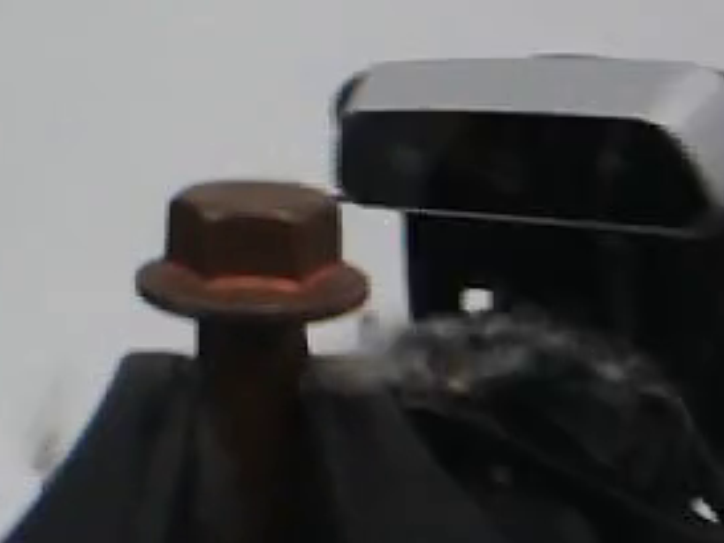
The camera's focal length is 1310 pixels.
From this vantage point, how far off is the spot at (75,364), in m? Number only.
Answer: 0.802
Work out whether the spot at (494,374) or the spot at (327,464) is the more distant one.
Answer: spot at (494,374)
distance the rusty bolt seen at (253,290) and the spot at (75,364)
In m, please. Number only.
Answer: 0.718
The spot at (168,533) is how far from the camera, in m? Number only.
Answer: 0.093
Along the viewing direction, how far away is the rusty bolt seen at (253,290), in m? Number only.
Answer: 0.105
